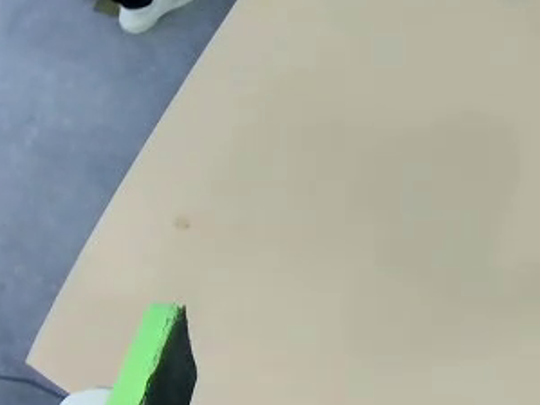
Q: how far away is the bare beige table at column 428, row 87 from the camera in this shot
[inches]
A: 32.0 in
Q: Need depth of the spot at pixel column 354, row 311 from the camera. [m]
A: 0.748 m
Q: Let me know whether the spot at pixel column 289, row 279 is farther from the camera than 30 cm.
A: yes
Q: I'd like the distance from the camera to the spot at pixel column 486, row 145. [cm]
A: 77.8 cm
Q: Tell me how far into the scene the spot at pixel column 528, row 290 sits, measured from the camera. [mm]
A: 719 mm
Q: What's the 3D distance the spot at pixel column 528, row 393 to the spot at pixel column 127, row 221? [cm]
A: 52.7 cm
